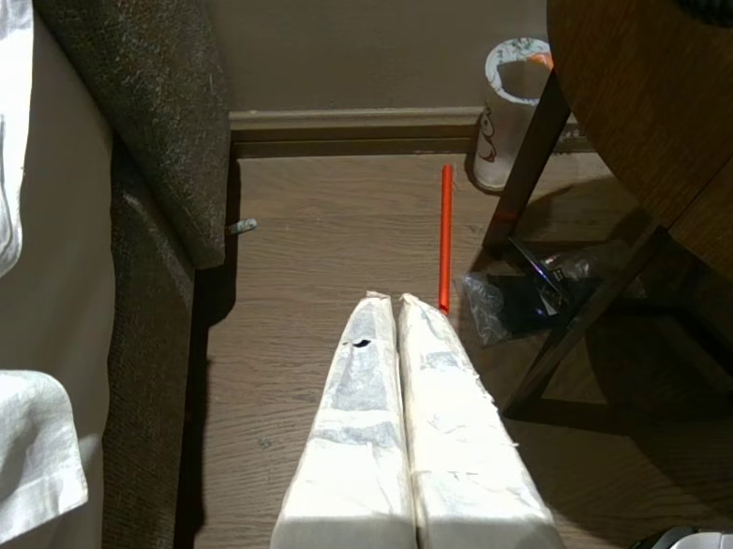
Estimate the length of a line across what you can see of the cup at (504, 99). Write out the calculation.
Real size ≈ 19.8 cm
Endpoints: (473, 181), (529, 37)
Size in pixels = √((529 − 473)² + (181 − 37)²) = 155 px
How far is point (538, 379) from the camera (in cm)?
62.3
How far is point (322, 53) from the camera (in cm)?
72.1
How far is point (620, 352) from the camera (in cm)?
76.3
